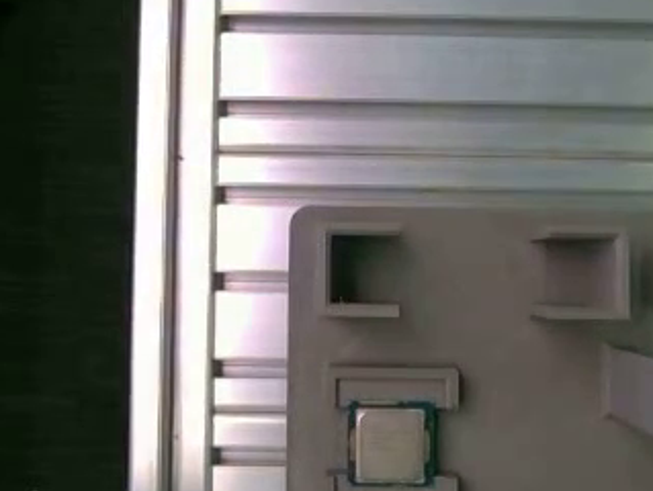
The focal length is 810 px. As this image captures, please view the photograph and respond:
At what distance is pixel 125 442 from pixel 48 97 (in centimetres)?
53.5

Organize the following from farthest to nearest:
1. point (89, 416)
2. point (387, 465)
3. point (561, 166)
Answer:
1. point (89, 416)
2. point (561, 166)
3. point (387, 465)

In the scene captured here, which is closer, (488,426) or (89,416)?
(488,426)

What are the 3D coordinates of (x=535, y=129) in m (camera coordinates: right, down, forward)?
(0.097, -0.054, 0.372)

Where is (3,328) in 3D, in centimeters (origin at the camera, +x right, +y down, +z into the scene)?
(-48.5, 12.4, 122.8)

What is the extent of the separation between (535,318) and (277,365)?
4.68 inches

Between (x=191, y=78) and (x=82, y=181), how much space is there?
90.9 centimetres

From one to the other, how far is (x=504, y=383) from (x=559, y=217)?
3.11 inches

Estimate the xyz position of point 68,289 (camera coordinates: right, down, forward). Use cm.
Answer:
(-38.7, 6.6, 122.8)

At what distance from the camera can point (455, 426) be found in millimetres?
362

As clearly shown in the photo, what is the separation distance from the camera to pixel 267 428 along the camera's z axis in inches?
14.61

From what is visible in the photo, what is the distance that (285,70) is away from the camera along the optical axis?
376mm

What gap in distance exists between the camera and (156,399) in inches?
14.61

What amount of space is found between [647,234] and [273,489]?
20.7cm

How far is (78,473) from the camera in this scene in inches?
47.94

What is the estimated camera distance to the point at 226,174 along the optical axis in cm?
37.6

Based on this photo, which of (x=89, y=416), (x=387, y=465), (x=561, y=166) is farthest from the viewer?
(x=89, y=416)

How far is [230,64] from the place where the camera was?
14.82 inches

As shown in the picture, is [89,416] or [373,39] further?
[89,416]

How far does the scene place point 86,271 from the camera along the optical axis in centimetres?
122.8

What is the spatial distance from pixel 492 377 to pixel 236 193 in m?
0.144

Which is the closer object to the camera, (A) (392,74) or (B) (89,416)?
(A) (392,74)

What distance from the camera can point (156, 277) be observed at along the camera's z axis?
373 millimetres
